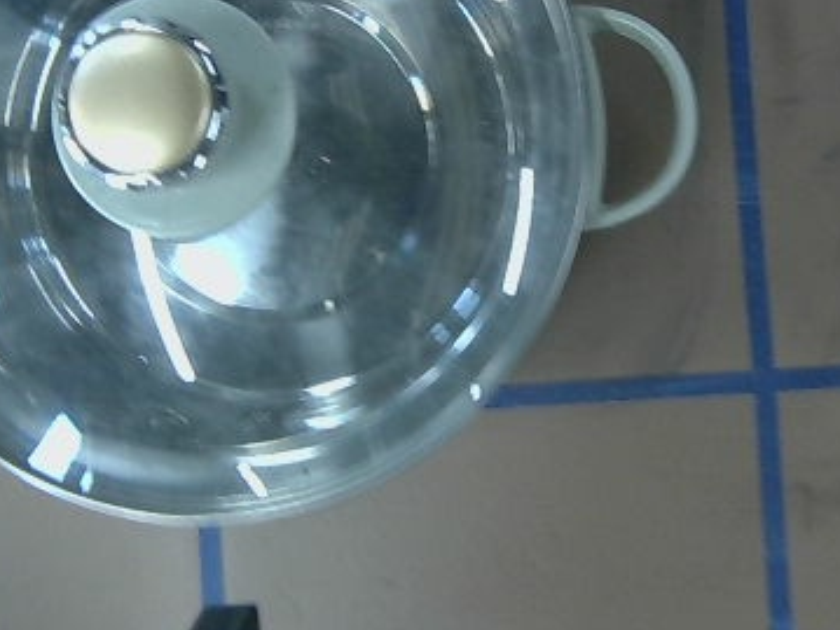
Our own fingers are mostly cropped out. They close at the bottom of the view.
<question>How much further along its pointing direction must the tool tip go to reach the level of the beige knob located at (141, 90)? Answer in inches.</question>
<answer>4.7 in</answer>
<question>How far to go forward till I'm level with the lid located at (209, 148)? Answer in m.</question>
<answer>0.124 m</answer>
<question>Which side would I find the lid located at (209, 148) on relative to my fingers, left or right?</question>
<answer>Left</answer>
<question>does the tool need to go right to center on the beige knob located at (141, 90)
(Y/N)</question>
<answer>N</answer>
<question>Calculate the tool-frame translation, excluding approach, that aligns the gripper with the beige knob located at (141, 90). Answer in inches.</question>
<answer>Left by 4.1 in, then up by 3.2 in</answer>
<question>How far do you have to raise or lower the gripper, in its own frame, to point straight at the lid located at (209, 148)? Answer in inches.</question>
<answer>Up by 2.6 in</answer>
